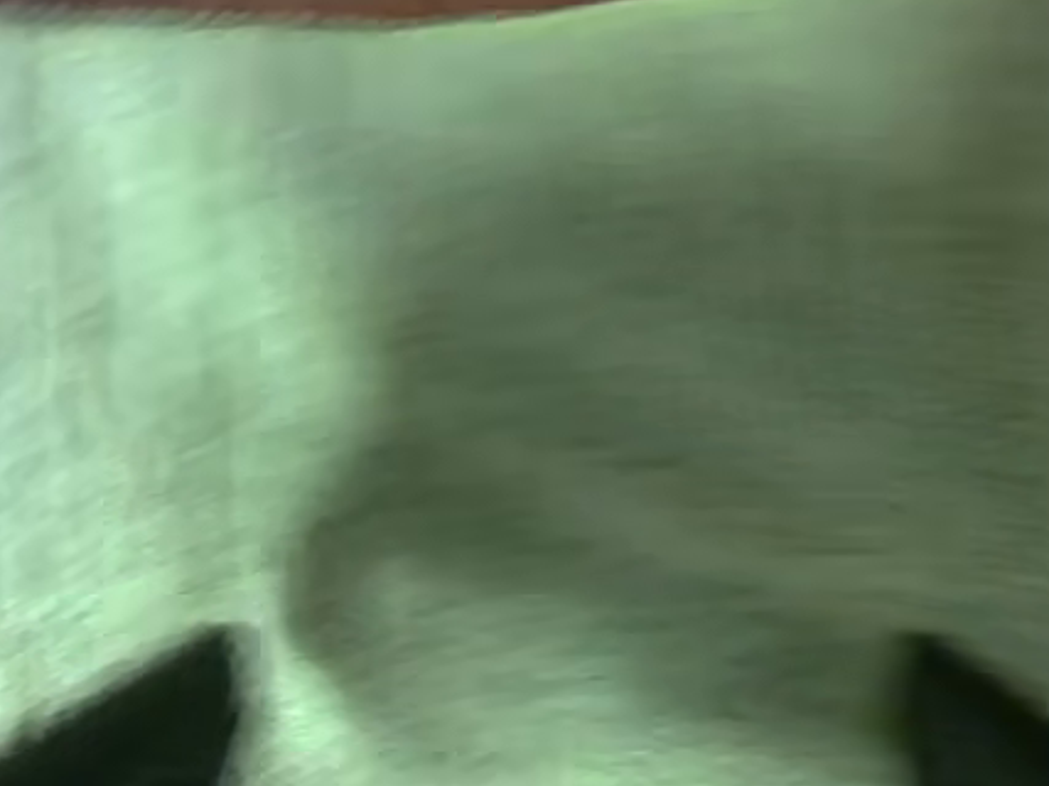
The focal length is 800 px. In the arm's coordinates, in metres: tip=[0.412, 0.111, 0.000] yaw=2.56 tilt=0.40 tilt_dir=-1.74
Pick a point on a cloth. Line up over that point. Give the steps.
Cloth: pixel (593, 357)
Spot straight below the gripper: (578, 666)
Offset right in the picture: about 0.002 m
Offset up in the picture: about 0.041 m
Picture right, in the arm's axes = (cos(yaw), sin(yaw)) = (cos(2.56), sin(2.56)) = (-0.836, 0.549)
Picture up, in the arm's axes = (-sin(yaw), cos(yaw)) = (-0.549, -0.836)
Move = offset right * picture right + offset up * picture up = 0.002 * (-0.836, 0.549) + 0.041 * (-0.549, -0.836) = (-0.024, -0.033) m
Goal = tip + move = (0.412, 0.111) + (-0.024, -0.033) = (0.388, 0.078) m
Length of the move = sqrt((-0.024)^2 + (-0.033)^2) = 0.041 m
Already lined up (within 0.02 m)? 0.041 >= 0.02, so no
